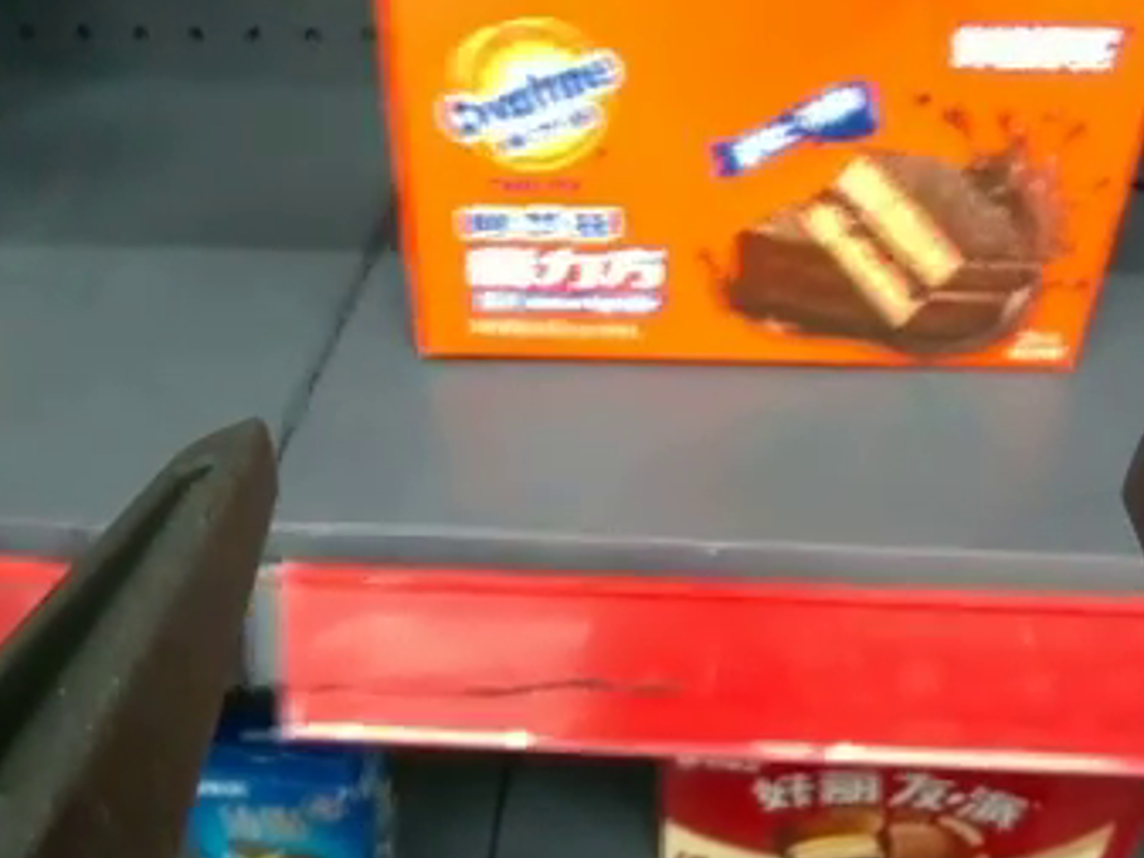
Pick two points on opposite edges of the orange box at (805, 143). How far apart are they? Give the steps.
Real size ≈ 18.7 cm
Edge pixels: (392, 135), (1138, 151)
Size in pixels = sqrt((1138 - 392)^2 + (151 - 135)^2) = 746 px
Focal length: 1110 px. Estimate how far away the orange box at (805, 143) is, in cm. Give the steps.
Depth = focal length * real size / size in pixels = 1110 * 18.7 / 746 = 27.8 cm
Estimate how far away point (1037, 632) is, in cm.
25.0
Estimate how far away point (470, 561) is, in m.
0.257
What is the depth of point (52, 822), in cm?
7.2
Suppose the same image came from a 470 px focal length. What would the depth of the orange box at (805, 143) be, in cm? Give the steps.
Depth = focal length * real size / size in pixels = 470 * 18.7 / 746 = 11.8 cm
